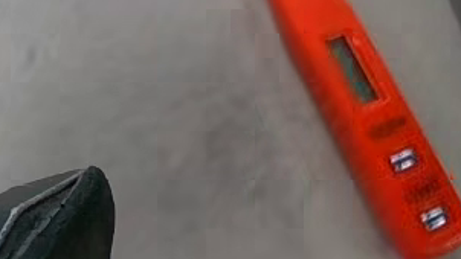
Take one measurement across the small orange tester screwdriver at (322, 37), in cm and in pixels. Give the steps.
Physical size ≈ 1.9 cm
Edge pixels: (291, 55), (356, 19)
Size in the image = √((356 − 291)² + (55 − 19)²) = 74 px
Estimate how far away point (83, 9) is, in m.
0.144
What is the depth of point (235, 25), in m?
0.153
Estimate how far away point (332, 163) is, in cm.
14.6
